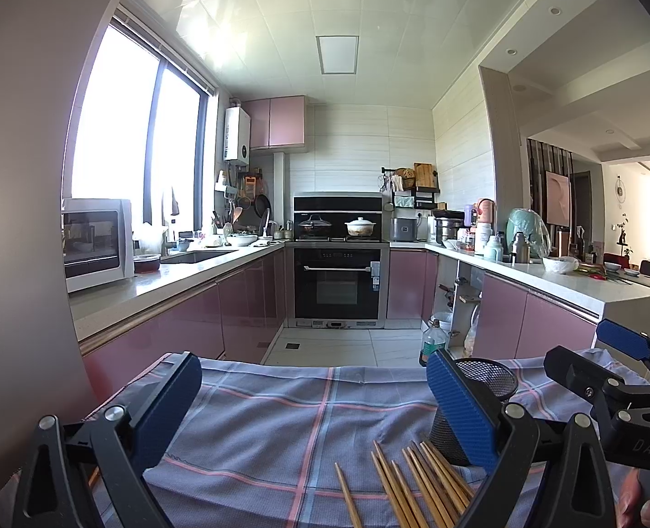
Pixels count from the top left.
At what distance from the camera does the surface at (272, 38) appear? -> About 1.490 meters
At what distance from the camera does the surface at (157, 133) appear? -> About 1.537 meters
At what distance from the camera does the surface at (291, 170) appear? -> About 2.921 meters
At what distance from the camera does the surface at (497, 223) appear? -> About 1.660 meters
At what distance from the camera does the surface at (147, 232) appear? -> About 1.263 meters
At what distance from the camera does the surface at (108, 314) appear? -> About 0.464 meters
